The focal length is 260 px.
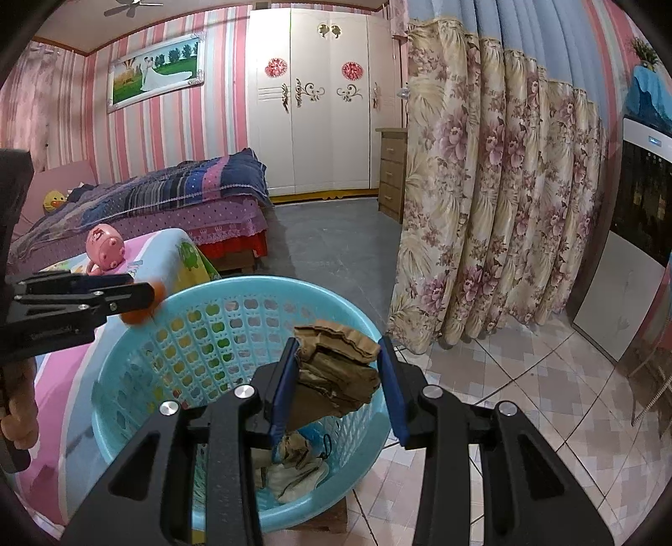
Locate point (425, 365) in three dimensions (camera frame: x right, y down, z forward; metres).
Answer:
(0.285, 0.288, 0.766)

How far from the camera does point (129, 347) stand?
0.183m

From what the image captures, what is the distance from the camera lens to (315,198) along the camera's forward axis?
255.2 cm

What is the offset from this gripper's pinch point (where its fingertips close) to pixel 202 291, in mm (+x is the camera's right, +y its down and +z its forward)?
(-151, -19, 132)

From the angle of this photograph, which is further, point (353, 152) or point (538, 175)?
point (353, 152)

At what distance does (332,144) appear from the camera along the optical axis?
7.684 feet

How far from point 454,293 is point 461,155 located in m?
0.402

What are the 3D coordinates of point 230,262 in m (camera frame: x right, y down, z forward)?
(-0.524, -0.064, 1.208)

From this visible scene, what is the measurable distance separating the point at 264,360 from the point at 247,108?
304.7cm

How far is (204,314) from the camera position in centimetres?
26.7

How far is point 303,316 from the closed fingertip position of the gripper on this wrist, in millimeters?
151

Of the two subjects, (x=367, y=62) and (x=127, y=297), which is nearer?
(x=127, y=297)

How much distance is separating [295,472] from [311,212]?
6.951ft

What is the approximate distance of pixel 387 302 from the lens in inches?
43.11

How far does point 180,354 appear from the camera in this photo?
0.249m

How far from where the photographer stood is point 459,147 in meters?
0.445

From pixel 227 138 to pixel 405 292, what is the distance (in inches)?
111.38

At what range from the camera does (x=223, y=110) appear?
2.310 metres

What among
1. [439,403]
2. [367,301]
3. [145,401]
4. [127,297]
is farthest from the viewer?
[367,301]

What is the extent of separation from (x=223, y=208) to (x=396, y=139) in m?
1.374

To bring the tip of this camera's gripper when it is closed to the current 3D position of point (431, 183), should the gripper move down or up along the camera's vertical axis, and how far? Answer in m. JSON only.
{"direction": "up", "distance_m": 0.240}

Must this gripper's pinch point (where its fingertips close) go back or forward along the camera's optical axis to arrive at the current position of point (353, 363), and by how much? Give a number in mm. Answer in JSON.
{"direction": "back", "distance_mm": 20}

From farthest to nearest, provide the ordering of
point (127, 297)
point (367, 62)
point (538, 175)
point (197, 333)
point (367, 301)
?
point (367, 62) → point (367, 301) → point (538, 175) → point (197, 333) → point (127, 297)

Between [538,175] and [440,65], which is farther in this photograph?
[538,175]

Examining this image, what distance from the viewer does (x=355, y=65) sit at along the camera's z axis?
196.3cm

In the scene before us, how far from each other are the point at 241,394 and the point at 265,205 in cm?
109.4

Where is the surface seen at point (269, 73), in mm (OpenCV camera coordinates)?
(-626, -1883, 1805)
